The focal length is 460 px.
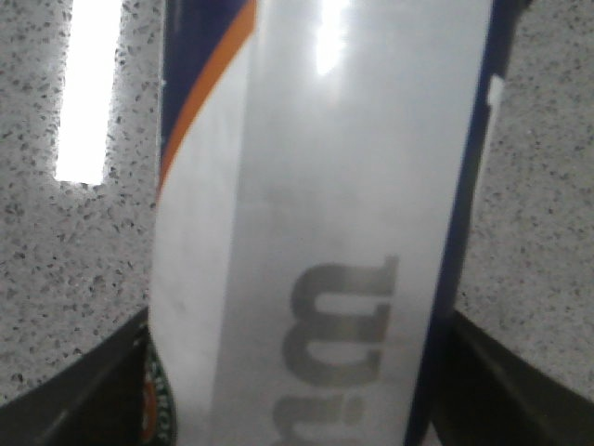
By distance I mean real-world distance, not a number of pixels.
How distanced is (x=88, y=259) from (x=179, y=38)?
121 millimetres

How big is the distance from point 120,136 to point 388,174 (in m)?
0.125

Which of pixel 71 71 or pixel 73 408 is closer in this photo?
pixel 73 408

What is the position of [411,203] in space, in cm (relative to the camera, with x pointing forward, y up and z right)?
(7.6, 0.1, 2.0)

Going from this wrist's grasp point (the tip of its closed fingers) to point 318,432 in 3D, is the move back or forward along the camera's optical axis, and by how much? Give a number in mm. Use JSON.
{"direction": "back", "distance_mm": 35}

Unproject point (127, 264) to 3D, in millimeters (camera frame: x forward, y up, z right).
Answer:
(174, -20, -63)

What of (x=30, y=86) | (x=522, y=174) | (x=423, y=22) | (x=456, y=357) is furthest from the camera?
(x=522, y=174)

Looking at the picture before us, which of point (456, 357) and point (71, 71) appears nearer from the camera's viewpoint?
point (456, 357)

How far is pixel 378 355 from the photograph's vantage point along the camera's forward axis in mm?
79

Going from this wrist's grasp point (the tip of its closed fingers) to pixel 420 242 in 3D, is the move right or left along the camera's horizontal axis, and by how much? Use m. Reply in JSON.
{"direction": "right", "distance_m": 0.019}

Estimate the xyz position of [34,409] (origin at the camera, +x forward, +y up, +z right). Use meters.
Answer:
(0.072, -0.031, -0.040)

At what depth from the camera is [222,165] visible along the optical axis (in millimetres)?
76

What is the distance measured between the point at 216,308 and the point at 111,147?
110 millimetres

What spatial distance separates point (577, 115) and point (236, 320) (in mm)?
201

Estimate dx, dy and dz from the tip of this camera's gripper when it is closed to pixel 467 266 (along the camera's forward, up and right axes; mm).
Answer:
(90, 8, 75)

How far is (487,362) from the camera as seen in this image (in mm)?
82

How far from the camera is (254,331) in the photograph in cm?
8.0

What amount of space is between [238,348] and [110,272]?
0.110 metres

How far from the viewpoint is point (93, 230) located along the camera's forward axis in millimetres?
171

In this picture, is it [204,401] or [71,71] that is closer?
[204,401]

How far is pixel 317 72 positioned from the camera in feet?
0.232

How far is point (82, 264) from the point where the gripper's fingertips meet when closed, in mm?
99

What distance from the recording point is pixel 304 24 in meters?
0.071

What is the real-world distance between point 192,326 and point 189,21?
52 millimetres

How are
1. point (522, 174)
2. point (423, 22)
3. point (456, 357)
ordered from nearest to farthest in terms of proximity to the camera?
point (423, 22) < point (456, 357) < point (522, 174)

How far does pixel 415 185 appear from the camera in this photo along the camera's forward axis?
0.076m

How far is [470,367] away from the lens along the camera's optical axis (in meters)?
0.087
